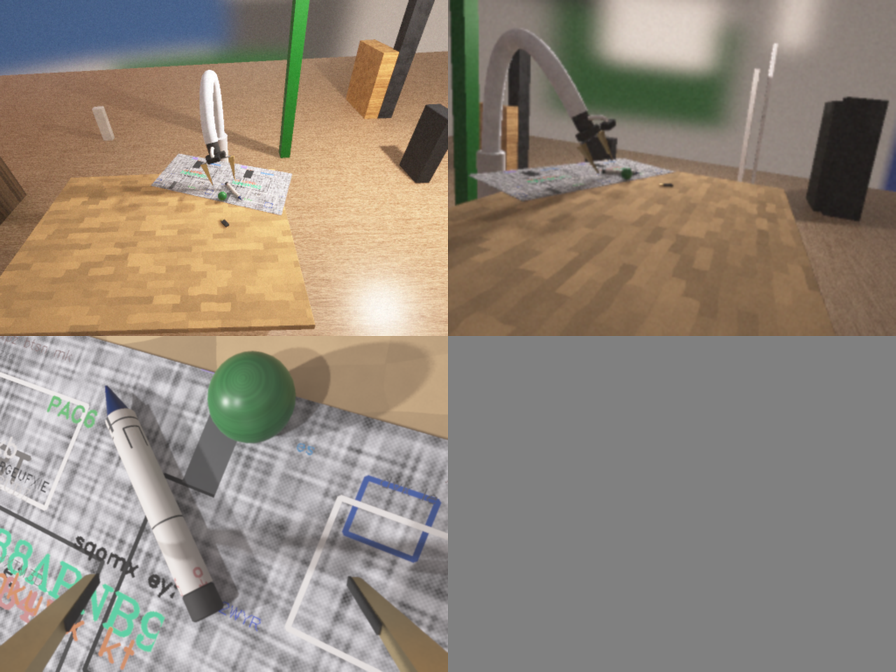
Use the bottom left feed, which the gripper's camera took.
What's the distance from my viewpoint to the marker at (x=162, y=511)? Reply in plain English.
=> Along the camera's viewing axis, the marker at (x=162, y=511) is 16 cm out.
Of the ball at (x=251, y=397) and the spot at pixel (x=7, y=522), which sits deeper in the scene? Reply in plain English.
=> Between the ball at (x=251, y=397) and the spot at pixel (x=7, y=522), the object deeper in the scene is the spot at pixel (x=7, y=522).
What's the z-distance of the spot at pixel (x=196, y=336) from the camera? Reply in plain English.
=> The distance between the lens and the spot at pixel (x=196, y=336) is 18 cm.
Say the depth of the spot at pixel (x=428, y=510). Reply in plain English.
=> The spot at pixel (x=428, y=510) has a depth from the camera of 14 cm.
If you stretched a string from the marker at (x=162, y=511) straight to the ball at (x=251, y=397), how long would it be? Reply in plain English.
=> The straight-line distance between the marker at (x=162, y=511) and the ball at (x=251, y=397) is 7 cm.
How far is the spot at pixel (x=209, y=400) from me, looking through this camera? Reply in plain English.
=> In this image, the depth of the spot at pixel (x=209, y=400) is roughly 14 cm.
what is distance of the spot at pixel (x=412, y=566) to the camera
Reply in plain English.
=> The z-distance from the camera to the spot at pixel (x=412, y=566) is 14 cm.
